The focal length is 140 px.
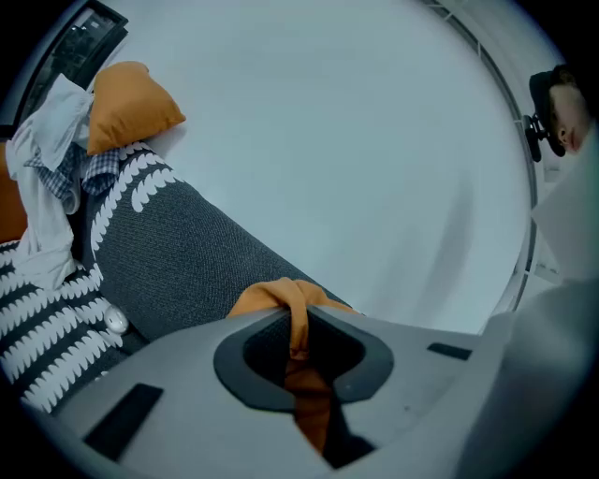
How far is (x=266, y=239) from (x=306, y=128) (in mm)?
215

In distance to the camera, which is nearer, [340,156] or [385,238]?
[340,156]

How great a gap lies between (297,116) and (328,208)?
18.0 centimetres

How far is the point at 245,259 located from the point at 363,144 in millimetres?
294

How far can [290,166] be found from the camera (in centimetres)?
22.7

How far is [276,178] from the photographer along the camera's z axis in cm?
23.0

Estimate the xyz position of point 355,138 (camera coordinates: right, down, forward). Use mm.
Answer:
(108, -186, 222)

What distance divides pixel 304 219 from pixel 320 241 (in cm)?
5.1

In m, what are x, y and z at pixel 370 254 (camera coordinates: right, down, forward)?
(0.150, 0.036, 0.272)

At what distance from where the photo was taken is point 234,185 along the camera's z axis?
0.226 m

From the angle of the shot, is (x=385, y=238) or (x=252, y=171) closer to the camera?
(x=252, y=171)

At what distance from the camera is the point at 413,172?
242 millimetres

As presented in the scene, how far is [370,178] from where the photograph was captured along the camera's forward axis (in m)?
0.240

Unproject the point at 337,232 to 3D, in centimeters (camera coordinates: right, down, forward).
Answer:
(7.4, -0.9, 25.7)

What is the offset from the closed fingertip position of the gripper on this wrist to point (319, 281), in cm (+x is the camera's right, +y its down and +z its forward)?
(3.6, 3.4, 16.3)

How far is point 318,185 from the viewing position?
0.237 metres

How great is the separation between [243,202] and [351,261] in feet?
0.766

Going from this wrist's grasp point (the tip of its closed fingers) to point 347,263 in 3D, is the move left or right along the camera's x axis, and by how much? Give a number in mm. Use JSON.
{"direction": "right", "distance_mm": 93}

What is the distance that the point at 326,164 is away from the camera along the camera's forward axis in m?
0.230

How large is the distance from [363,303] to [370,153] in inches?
12.76

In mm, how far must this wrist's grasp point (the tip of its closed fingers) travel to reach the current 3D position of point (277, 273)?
115

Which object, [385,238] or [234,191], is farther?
[385,238]

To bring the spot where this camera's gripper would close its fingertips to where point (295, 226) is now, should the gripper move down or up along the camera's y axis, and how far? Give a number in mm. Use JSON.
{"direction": "up", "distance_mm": 72}

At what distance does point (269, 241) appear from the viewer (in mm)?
249

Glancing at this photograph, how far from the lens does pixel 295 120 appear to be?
0.209 m
